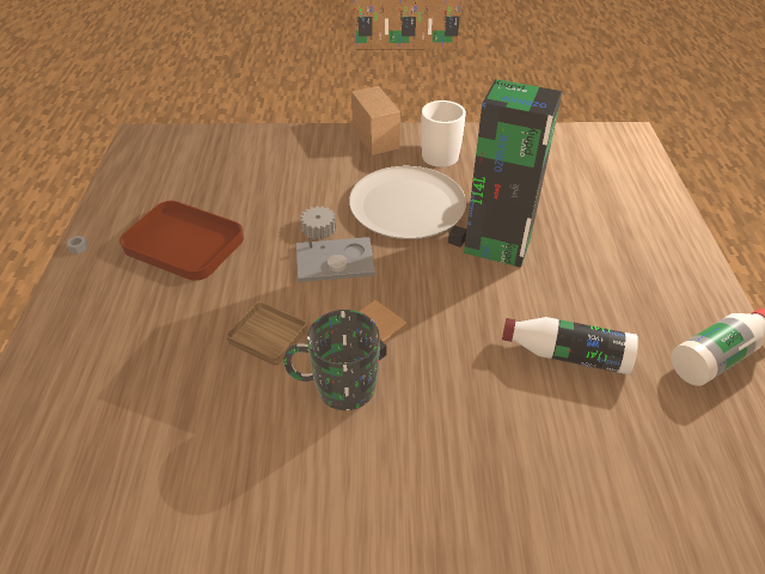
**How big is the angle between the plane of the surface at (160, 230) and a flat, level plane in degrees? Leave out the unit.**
0

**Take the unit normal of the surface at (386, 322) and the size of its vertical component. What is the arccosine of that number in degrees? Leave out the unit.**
0

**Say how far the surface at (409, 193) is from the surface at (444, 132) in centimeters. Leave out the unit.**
12

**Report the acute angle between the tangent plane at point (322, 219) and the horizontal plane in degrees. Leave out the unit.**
1

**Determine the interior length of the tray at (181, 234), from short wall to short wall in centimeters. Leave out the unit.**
16

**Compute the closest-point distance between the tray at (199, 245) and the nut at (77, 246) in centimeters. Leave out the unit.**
5

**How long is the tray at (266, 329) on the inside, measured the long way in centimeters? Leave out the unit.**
8

